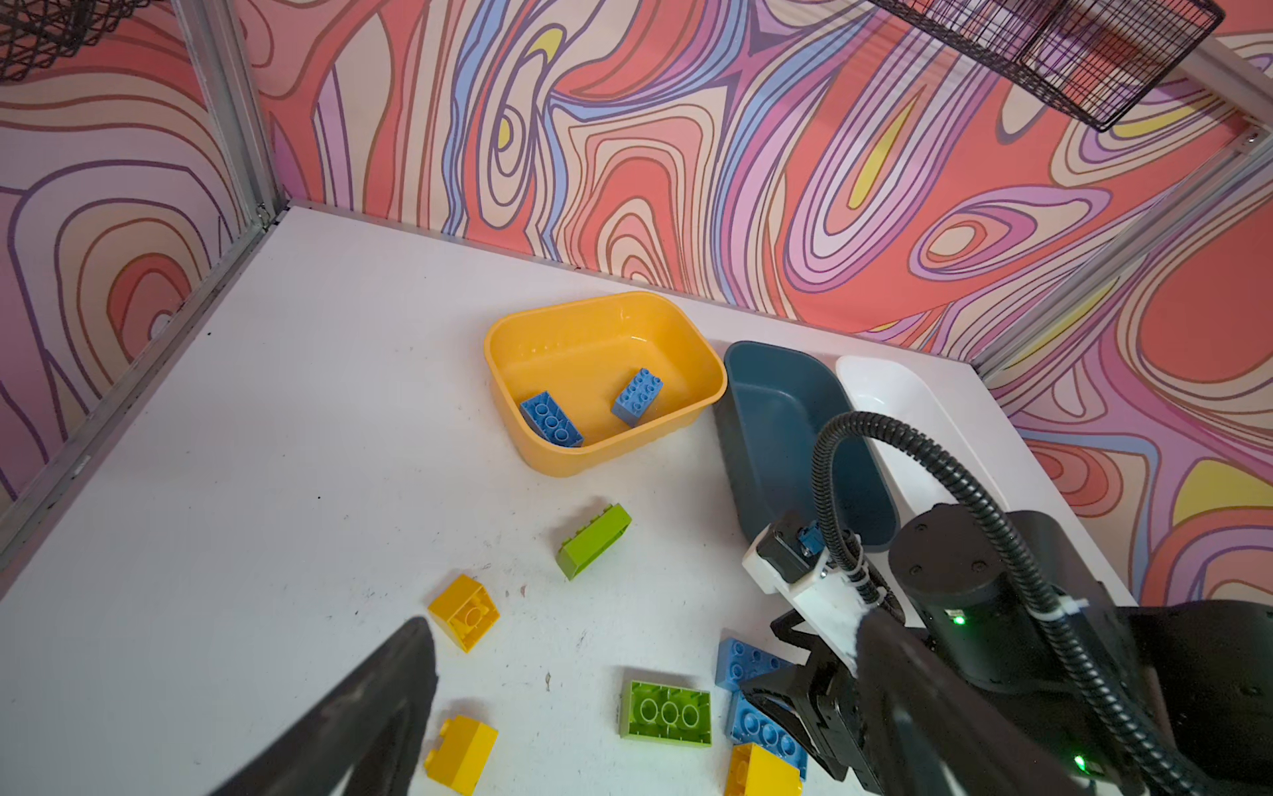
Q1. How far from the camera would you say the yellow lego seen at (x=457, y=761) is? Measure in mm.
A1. I'd estimate 267 mm.

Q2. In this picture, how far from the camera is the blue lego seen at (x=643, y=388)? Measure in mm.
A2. 504 mm from the camera.

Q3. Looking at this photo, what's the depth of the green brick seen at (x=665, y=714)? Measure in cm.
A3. Looks like 32.9 cm.

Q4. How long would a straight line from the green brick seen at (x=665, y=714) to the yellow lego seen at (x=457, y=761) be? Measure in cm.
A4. The distance is about 14.3 cm.

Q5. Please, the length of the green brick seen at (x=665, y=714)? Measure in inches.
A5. About 2.8 in.

